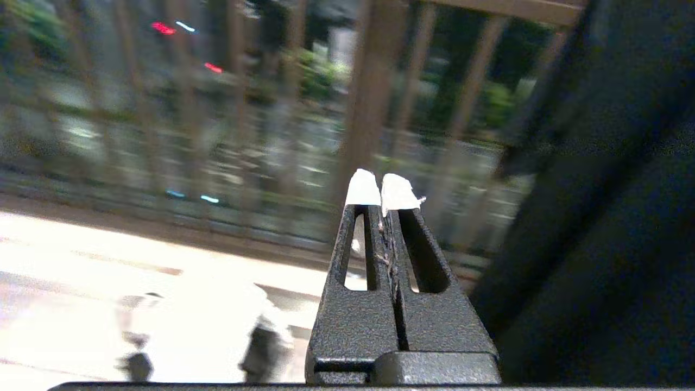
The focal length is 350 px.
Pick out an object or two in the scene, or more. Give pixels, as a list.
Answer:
- dark hanging cloth [597, 217]

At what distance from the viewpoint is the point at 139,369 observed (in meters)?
0.706

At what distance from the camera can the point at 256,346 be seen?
0.786m

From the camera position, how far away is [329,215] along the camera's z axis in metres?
1.084
